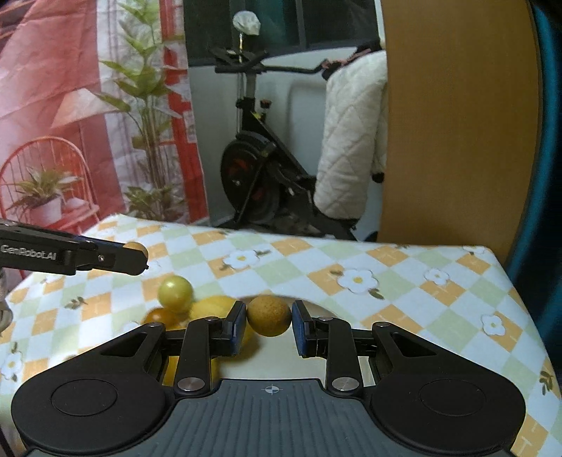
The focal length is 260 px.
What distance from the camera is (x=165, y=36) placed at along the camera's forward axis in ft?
2.463

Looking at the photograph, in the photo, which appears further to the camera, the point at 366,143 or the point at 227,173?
the point at 227,173

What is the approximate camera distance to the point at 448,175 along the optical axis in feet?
1.269

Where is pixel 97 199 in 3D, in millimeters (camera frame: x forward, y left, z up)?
(851, 671, 181)

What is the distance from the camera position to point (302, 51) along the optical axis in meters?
1.047

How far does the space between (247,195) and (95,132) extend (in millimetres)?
810

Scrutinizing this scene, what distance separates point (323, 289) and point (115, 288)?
1.027 ft

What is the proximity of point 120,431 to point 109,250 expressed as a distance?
134 millimetres

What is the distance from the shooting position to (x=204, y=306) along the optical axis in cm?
24.1

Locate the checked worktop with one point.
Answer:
(404,281)

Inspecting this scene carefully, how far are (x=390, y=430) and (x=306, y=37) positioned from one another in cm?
158.2

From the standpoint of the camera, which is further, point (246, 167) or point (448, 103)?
point (246, 167)

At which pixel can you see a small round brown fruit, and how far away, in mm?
(269, 315), 136 mm

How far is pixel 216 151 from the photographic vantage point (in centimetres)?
148.6

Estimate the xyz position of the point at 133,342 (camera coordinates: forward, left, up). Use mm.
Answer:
(74, 45, -32)

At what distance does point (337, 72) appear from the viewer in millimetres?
673

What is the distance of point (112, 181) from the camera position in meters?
0.871

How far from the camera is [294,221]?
1419 mm

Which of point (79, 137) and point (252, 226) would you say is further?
point (252, 226)
